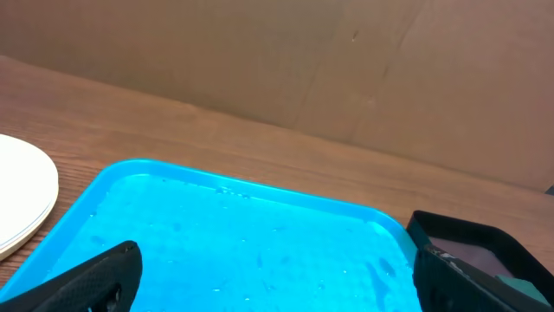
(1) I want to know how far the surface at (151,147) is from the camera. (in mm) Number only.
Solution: 416
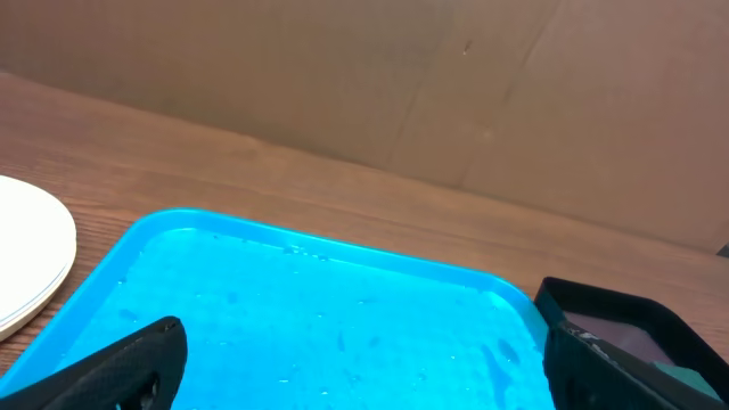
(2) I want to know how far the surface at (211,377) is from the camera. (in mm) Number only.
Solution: 241
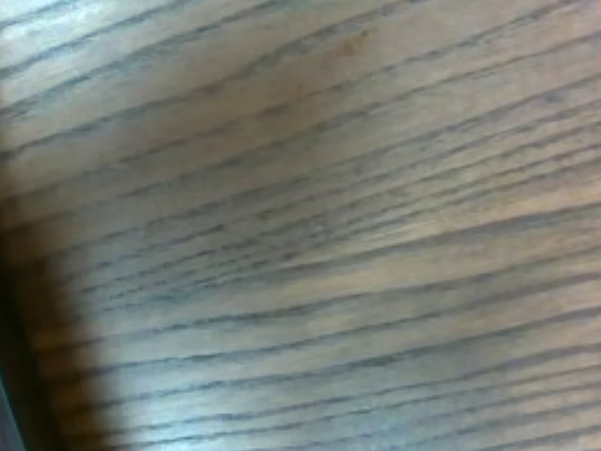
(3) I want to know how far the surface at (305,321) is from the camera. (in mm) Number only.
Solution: 191
